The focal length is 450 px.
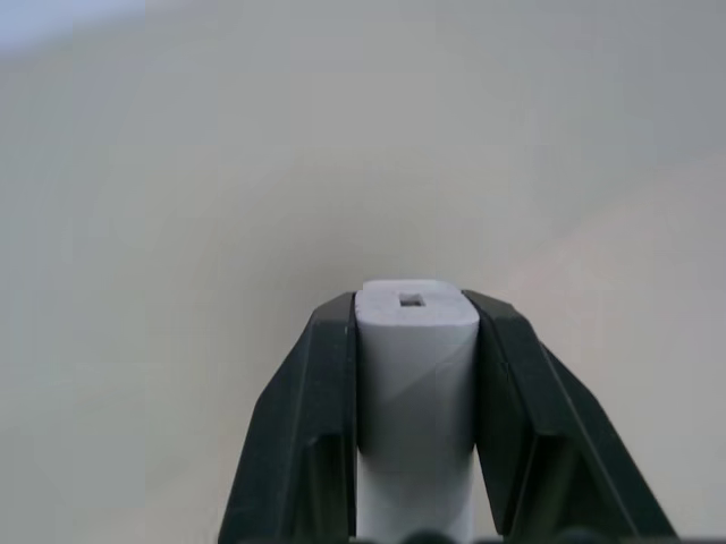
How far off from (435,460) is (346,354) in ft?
0.09

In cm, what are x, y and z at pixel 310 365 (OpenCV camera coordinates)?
(-0.8, 1.4, 6.6)

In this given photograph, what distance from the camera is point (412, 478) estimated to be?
79 millimetres

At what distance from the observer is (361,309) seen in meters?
0.08

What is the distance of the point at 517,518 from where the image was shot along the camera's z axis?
2.56 inches

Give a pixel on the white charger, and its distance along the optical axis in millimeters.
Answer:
(413, 391), 75 millimeters

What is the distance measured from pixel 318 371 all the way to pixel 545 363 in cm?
3.4

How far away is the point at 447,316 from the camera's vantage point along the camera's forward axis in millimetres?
77

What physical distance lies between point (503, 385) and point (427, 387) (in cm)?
1.3

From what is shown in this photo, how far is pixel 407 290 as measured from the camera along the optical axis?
9.0cm

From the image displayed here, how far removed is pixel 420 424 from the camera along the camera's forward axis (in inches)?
3.00

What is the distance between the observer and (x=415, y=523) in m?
0.08

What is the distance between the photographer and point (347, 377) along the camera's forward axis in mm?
64

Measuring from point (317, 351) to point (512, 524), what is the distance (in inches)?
1.54

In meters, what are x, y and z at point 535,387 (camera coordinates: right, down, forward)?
(0.025, 0.016, 0.063)
